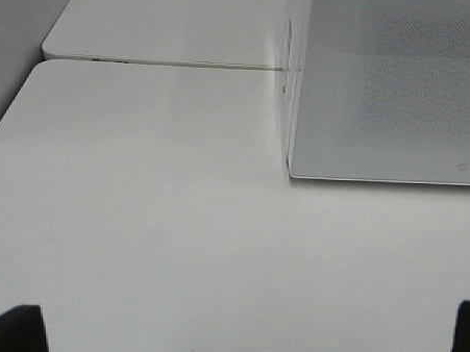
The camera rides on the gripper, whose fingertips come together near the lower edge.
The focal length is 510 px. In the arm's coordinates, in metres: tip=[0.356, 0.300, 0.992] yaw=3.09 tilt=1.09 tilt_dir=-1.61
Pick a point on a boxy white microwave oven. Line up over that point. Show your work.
Boxy white microwave oven: pixel (423, 81)
Where the gripper would land: below the image
Gap right in the image ≈ 0.142 m
Gap up in the image ≈ 0.307 m
Image right, in the arm's axes = (cos(yaw), sin(yaw)) = (cos(3.09), sin(3.09)) = (-0.999, 0.052)
Image up, in the arm's axes = (-sin(yaw), cos(yaw)) = (-0.052, -0.999)
Move = gap right · image right + gap up · image up = 0.142 · (-0.999, 0.052) + 0.307 · (-0.052, -0.999) = (-0.158, -0.299) m
New position = tip + move = (0.356, 0.300) + (-0.158, -0.299) = (0.198, 0.001) m
Length of the move = √((-0.158)² + (-0.299)²) = 0.338 m
Lined up before the move (within 0.02 m)? 0.338 ≥ 0.02, so no
